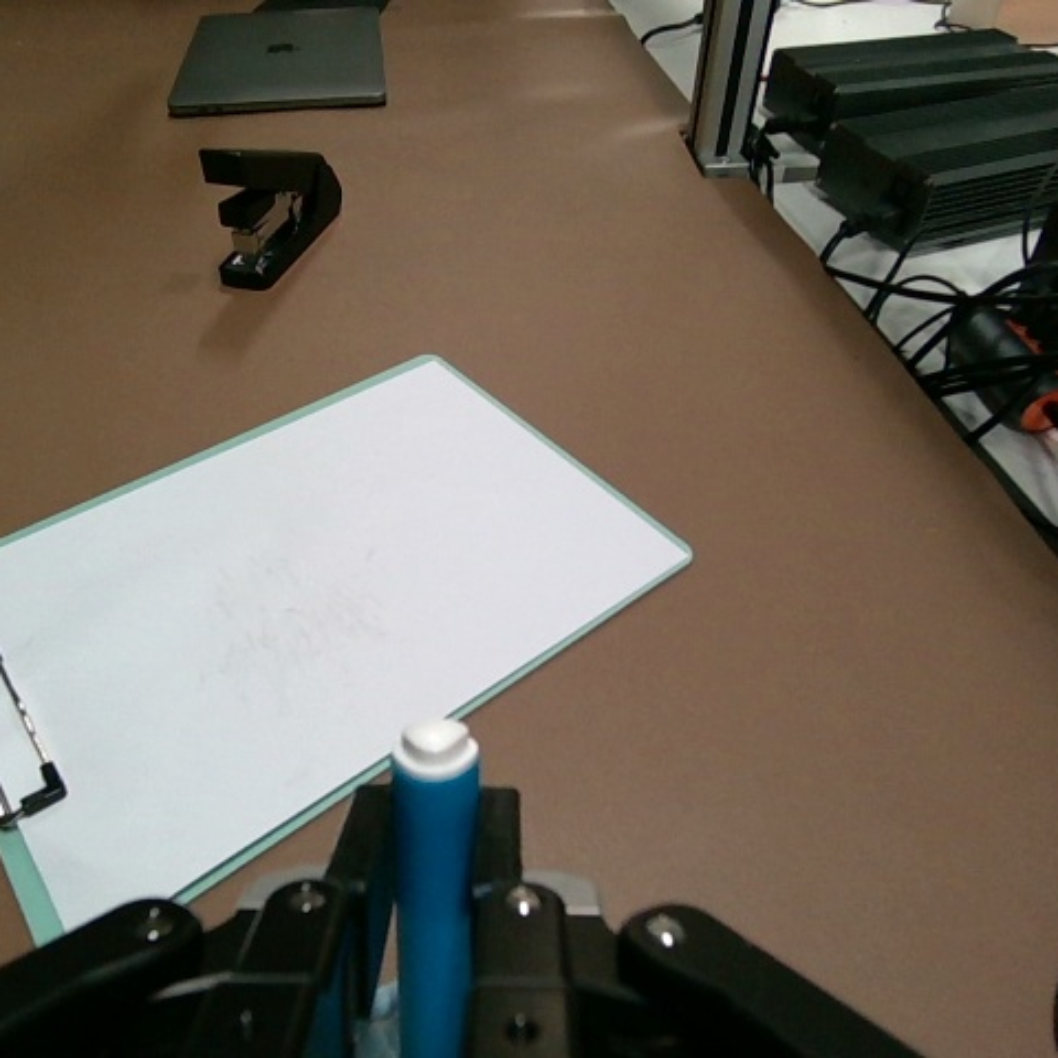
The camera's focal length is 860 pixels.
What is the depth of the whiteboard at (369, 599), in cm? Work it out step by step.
True size: about 28.3 cm
Edges: (45, 741), (615, 492)
Size in the image = sqrt((615 - 45)^2 + (741 - 492)^2) = 622 px
Distance = focal length * true size / size in the image = 860 * 28.3 / 622 = 39.1 cm
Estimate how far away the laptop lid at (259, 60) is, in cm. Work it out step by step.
True size: about 21.3 cm
Edges: (181, 65), (381, 53)
Size in the image = sqrt((381 - 181)^2 + (65 - 53)^2) = 200 px
Distance = focal length * true size / size in the image = 860 * 21.3 / 200 = 91.6 cm
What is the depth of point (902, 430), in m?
0.481
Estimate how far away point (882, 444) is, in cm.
47.3
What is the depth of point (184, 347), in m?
0.542
